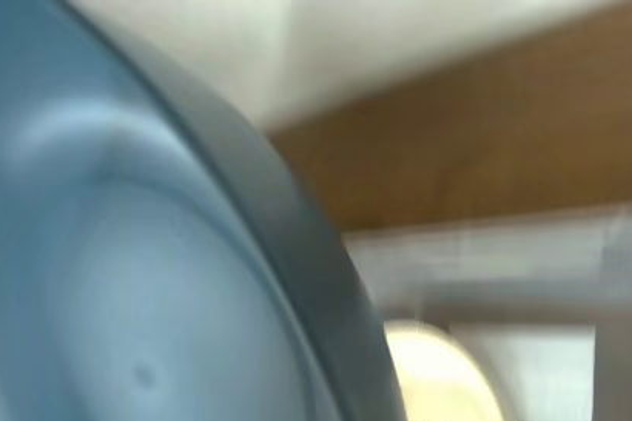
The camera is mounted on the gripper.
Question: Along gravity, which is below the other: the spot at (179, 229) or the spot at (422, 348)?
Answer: the spot at (422, 348)

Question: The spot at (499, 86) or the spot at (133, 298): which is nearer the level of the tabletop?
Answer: the spot at (499, 86)

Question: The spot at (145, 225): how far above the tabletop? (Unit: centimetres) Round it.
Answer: about 29cm

